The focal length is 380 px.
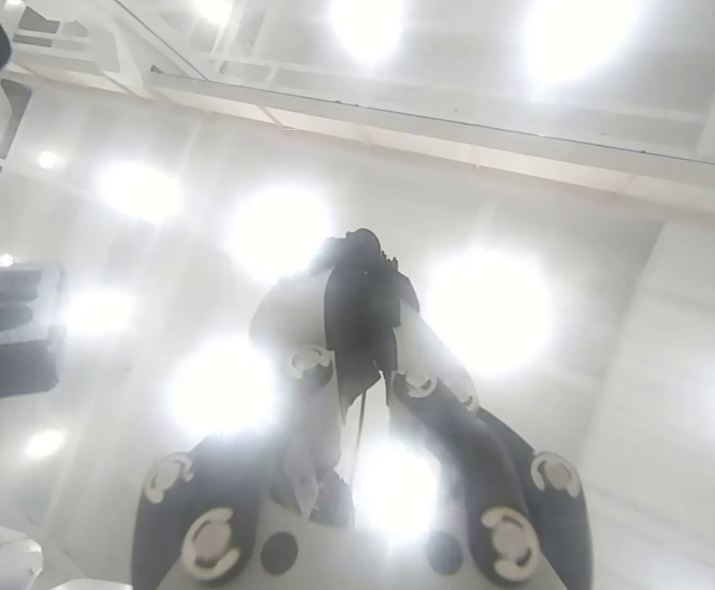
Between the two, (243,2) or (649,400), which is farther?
(243,2)

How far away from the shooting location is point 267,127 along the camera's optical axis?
24.823 feet

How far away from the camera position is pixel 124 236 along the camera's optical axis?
857.6cm

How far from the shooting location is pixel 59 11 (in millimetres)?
6521

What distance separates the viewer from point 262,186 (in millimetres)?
7452

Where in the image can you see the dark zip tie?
(361, 313)

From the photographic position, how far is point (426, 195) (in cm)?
641.8

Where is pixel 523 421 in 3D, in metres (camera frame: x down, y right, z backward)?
(1.897, 2.517, -5.722)

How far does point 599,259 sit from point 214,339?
22.409 ft

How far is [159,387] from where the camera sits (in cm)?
784.4

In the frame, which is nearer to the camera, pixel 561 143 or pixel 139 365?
pixel 561 143

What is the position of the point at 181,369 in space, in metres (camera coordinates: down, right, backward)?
(1.450, -3.458, -7.696)

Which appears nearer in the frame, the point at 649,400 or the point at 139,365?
the point at 649,400

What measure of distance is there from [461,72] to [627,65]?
253.7 centimetres

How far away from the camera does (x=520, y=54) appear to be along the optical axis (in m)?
6.011

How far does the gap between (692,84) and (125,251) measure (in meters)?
10.814

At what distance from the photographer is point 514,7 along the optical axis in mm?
6059

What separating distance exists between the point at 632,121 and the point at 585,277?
251.9 centimetres
